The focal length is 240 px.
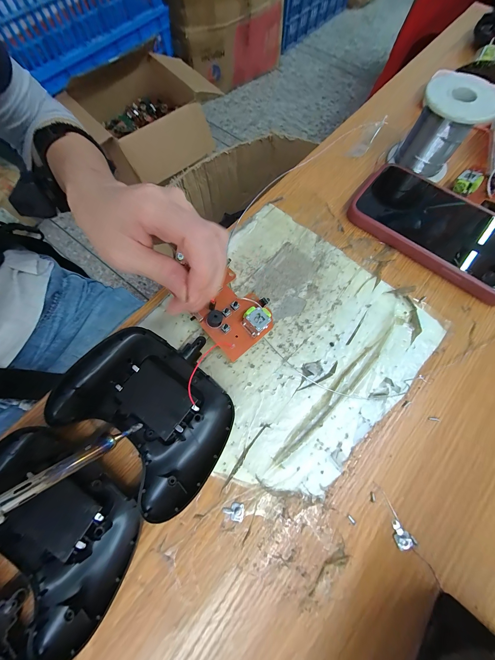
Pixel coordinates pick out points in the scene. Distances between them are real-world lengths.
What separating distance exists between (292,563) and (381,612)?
60 mm

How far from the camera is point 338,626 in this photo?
0.481 feet

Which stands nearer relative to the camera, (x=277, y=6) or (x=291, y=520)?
(x=291, y=520)

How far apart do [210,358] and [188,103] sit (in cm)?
114.9

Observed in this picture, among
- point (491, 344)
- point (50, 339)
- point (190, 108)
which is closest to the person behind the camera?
point (491, 344)

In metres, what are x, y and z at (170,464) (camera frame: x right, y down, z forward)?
(-0.054, 0.093, 0.164)

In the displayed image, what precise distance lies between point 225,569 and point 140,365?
14.8 cm

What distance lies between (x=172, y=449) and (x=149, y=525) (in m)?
0.052

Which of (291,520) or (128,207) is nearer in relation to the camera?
(128,207)

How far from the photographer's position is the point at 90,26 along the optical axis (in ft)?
2.720

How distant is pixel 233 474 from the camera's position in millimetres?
169

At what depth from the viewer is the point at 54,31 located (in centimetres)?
78.4

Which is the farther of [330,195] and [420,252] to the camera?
[330,195]

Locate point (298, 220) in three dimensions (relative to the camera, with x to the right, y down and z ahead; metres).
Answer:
(0.052, -0.111, 0.240)

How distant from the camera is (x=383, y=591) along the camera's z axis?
151mm

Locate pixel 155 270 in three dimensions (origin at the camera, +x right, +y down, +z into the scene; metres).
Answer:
(-0.057, -0.036, 0.145)

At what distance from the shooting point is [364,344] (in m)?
0.199

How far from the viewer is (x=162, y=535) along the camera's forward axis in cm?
16.0

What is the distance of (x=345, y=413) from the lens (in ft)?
0.598

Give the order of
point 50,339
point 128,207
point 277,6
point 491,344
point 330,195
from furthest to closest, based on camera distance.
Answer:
point 277,6
point 50,339
point 330,195
point 491,344
point 128,207

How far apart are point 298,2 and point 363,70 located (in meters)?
0.532

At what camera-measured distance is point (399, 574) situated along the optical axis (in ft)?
0.503

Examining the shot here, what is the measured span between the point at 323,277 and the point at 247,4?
1.741 metres
